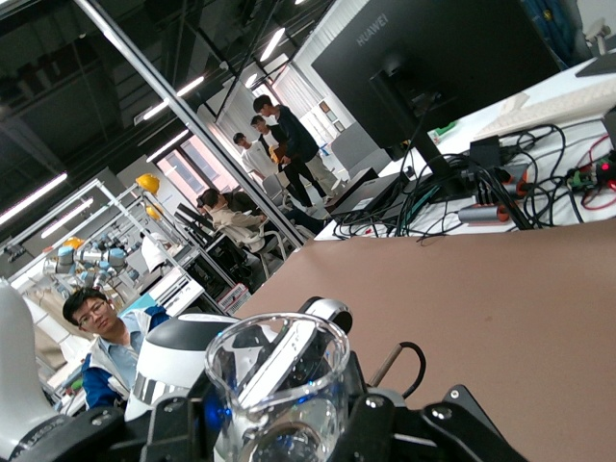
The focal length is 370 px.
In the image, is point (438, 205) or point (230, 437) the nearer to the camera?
point (230, 437)

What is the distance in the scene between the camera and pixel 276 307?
104.4cm

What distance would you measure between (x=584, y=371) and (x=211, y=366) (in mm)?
372

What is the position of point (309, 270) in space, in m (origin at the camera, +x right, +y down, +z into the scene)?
(-0.003, 0.113, 1.098)

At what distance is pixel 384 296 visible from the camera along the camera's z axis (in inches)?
27.60

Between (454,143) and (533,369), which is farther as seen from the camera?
(454,143)

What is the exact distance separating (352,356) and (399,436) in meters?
0.046

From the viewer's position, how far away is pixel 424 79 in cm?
79.9

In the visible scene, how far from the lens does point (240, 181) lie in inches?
51.55

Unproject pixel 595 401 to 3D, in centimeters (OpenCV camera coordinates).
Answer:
(24.9, 14.8, 32.3)

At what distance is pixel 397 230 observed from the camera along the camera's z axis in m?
0.904

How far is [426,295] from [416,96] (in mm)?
475

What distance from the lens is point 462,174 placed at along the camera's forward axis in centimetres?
81.7

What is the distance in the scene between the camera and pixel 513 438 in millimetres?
343

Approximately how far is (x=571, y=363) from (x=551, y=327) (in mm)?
52

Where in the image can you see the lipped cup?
[279,390]

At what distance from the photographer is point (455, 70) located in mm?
741

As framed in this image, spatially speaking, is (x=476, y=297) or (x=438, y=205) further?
(x=438, y=205)
